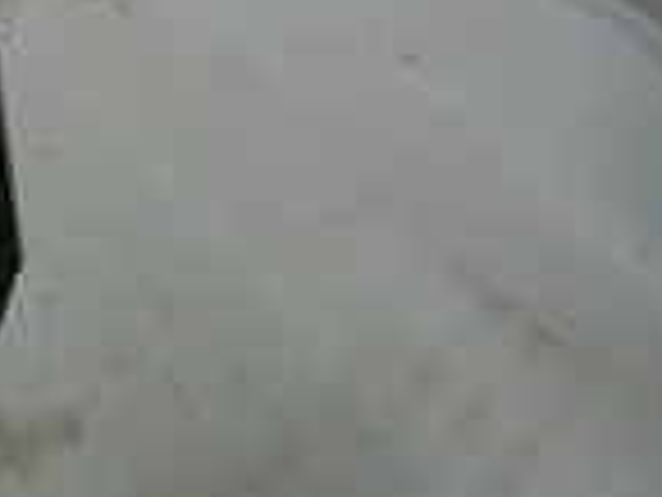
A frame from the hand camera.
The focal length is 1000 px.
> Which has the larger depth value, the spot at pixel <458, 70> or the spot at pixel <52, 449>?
spot at pixel <458, 70>
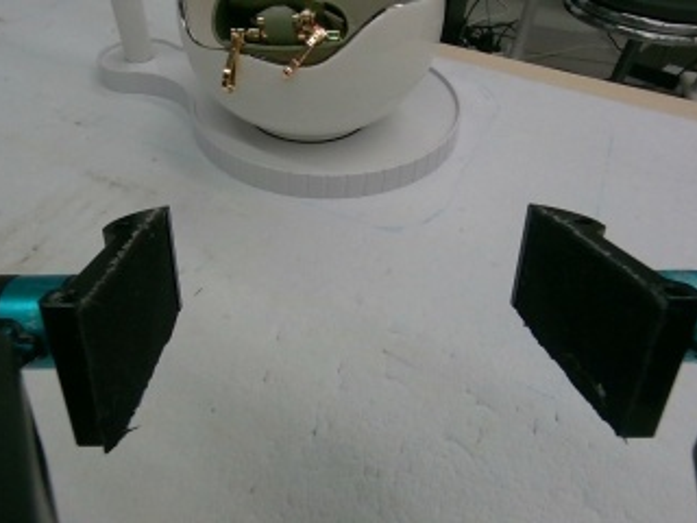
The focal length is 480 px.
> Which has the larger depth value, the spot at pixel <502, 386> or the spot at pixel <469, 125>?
spot at pixel <469, 125>
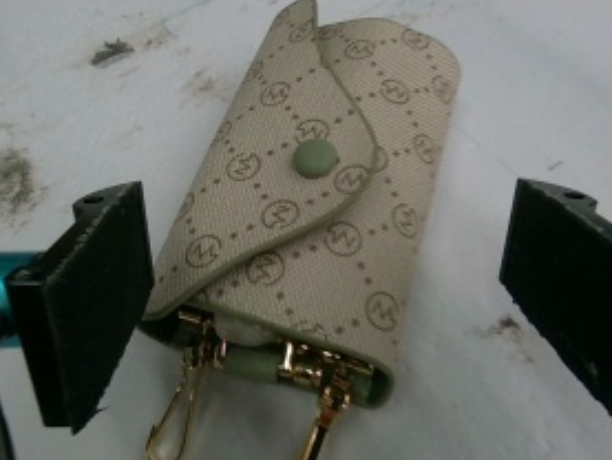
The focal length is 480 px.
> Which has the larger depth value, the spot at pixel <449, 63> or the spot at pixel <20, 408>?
spot at pixel <449, 63>
